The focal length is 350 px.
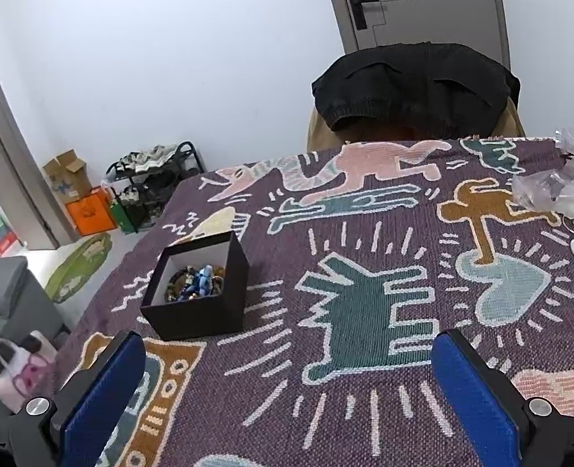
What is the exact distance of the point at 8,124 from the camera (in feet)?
6.37

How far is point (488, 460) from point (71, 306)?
2.26 m

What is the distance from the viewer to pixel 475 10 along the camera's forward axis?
1271 millimetres

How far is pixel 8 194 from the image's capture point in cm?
233.1

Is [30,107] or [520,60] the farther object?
[30,107]

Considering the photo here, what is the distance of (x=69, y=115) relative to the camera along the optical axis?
6.731ft

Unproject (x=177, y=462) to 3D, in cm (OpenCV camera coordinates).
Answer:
(-9.9, 20.6, 25.0)

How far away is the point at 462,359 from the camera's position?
0.09 metres

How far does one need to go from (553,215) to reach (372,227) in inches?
10.19

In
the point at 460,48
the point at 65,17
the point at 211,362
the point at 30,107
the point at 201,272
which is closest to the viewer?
the point at 211,362

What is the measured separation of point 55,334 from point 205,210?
139.9 centimetres

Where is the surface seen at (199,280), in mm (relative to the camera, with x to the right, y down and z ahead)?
(-98, 52, 376)

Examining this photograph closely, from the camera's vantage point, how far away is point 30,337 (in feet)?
3.93

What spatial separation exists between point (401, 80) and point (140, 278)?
67.9 centimetres

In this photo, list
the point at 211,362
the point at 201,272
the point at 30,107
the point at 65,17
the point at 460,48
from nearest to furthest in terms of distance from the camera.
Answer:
the point at 211,362
the point at 201,272
the point at 460,48
the point at 65,17
the point at 30,107

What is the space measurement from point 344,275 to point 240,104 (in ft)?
5.54

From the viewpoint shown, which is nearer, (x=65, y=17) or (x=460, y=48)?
(x=460, y=48)

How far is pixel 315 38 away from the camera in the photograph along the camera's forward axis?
5.123 feet

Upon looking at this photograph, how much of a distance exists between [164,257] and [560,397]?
0.47m

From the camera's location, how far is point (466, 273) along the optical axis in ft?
1.11

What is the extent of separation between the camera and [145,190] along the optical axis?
2061 millimetres

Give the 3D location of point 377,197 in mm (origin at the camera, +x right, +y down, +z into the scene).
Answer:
(136, -53, 505)

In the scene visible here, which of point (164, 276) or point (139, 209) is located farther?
point (139, 209)
